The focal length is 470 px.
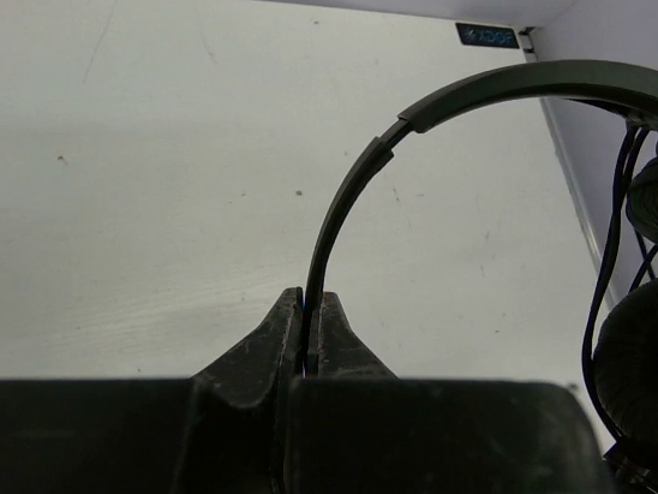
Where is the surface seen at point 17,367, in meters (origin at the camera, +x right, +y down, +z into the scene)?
(-0.226, 0.087, 0.339)

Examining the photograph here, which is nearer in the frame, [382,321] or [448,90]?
[448,90]

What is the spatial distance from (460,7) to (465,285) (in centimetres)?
36.0

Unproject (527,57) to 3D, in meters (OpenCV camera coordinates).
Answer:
(0.294, -0.280, 0.692)

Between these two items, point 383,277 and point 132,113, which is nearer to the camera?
point 132,113

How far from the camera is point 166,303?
391mm

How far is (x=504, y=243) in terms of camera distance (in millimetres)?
558

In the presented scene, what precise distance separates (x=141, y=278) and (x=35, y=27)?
235 mm

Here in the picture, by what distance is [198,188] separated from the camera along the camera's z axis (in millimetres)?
425

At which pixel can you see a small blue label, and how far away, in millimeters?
(486, 36), 636 millimeters

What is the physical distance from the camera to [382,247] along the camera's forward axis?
0.49 meters

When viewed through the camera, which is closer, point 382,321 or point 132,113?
point 132,113

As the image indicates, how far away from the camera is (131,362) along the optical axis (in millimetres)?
370

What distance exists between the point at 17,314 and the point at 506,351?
466mm

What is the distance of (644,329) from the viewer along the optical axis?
166mm

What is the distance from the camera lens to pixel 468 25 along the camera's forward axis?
0.63 m

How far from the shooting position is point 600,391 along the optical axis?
0.564ft

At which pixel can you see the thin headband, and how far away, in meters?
(351, 190), 0.121 meters

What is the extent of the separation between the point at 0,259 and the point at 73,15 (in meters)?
0.23
